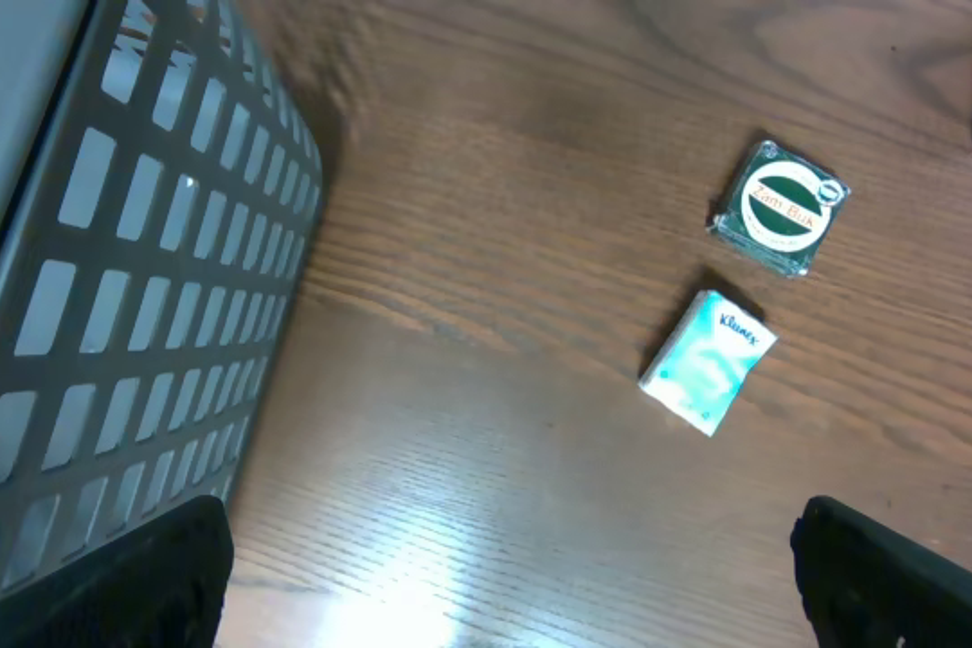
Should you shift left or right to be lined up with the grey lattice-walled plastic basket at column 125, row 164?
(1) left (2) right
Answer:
1
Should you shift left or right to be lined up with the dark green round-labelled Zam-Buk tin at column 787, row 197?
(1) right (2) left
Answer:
1
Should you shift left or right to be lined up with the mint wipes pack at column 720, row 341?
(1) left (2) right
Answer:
2
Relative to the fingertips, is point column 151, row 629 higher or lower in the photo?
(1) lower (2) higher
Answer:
1
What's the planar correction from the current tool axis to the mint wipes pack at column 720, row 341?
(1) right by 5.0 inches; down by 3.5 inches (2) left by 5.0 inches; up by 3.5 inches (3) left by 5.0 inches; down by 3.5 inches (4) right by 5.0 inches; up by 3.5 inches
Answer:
1
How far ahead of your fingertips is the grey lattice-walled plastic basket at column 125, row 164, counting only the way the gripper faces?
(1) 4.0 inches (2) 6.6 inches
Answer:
1
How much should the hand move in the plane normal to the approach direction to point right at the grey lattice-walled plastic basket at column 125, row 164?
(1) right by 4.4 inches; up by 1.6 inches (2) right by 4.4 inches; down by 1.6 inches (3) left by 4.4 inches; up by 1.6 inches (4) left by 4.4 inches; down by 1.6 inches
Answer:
3
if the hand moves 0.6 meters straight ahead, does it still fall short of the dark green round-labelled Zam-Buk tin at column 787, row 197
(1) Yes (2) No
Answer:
2
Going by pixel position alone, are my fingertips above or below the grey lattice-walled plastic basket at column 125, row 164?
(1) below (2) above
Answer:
1
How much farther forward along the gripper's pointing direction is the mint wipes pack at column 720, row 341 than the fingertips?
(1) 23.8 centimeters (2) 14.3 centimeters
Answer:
1
